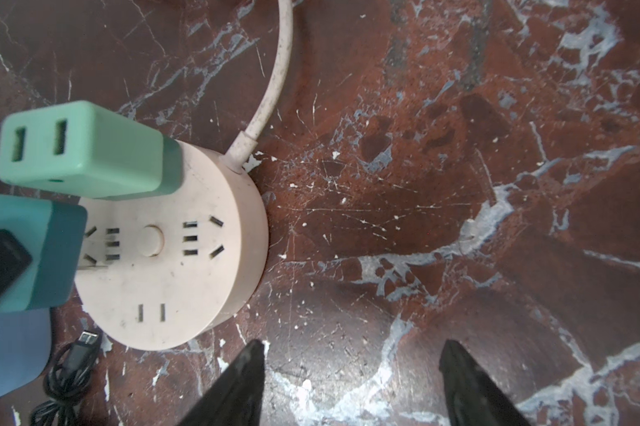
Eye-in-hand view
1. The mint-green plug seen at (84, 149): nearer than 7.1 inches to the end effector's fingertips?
Yes.
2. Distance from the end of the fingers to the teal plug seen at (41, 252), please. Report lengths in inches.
Something like 5 inches.
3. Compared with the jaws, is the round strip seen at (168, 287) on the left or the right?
Left.
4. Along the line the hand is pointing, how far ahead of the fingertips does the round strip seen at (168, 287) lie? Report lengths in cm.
It's 4 centimeters.
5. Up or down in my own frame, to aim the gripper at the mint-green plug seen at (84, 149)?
The gripper should go up.
